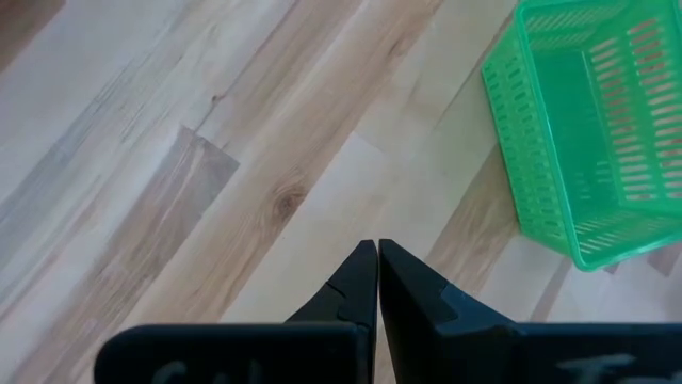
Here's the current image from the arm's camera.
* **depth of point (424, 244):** 23 centimeters
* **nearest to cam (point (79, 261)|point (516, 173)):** point (79, 261)
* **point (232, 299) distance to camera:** 20 centimeters
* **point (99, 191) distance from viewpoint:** 19 centimeters
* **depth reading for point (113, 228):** 19 centimeters
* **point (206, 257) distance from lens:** 20 centimeters
